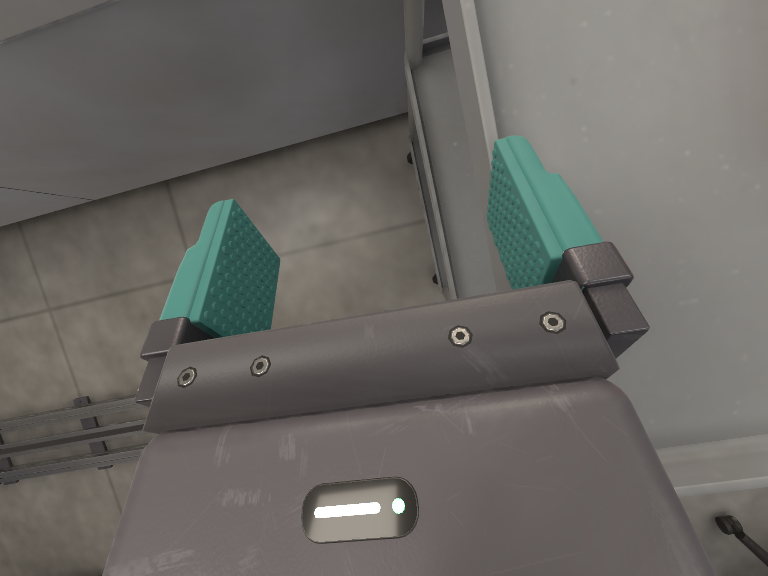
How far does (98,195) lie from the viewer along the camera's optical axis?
1.033m

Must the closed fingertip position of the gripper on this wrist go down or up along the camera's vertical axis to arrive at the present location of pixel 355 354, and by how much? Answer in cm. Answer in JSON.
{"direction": "down", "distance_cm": 4.6}

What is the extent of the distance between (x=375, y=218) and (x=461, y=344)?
3.235 feet

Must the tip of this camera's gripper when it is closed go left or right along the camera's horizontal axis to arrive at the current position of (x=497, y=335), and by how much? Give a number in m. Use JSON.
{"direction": "right", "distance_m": 0.028}

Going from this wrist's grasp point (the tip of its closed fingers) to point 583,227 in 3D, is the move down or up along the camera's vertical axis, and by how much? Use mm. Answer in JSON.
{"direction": "down", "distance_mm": 17}

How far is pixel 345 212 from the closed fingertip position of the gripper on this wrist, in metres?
0.930

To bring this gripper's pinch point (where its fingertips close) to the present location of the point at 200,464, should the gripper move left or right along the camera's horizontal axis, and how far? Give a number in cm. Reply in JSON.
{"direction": "left", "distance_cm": 2.9}

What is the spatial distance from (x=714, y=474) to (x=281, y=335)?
9.26 inches

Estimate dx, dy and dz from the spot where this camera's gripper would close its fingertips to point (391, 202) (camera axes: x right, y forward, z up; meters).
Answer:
(0.030, 0.880, 0.241)

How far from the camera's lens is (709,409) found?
0.177 meters

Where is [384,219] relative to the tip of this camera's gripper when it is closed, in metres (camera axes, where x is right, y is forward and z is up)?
(0.007, 0.889, 0.189)

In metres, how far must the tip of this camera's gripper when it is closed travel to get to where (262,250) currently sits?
0.048

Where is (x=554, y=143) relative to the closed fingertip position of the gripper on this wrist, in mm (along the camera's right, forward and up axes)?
(96, 39, 44)

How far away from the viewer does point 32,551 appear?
1.344 meters

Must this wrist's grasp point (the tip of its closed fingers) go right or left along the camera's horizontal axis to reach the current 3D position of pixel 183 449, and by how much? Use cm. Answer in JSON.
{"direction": "left", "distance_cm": 3.3}

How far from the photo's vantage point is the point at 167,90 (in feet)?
1.953

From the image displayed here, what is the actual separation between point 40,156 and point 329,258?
718mm

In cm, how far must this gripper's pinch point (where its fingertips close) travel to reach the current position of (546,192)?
6.5

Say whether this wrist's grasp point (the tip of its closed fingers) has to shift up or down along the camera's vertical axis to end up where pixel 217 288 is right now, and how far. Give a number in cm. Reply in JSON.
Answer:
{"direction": "down", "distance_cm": 3.2}

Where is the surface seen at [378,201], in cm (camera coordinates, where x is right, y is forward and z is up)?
(-1.8, 101.0, 27.7)
